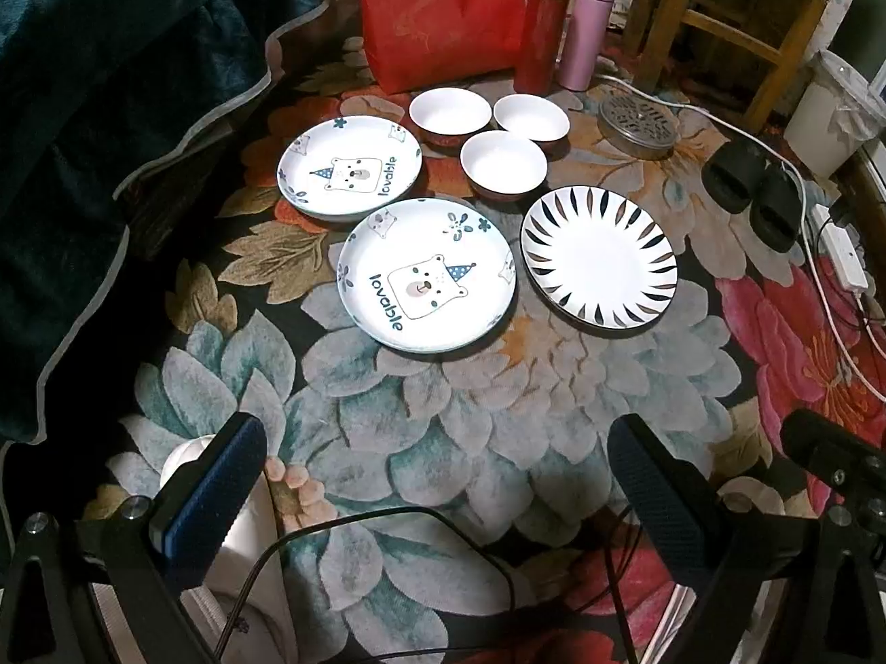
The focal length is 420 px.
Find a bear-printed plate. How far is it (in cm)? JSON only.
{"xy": [426, 271], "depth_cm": 46.0}
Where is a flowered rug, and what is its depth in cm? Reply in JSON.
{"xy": [494, 436], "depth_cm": 38.3}
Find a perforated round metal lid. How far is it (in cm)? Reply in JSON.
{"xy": [637, 127], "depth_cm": 57.2}
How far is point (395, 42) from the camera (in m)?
0.539
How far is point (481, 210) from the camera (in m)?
0.514
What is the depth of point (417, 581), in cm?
31.4
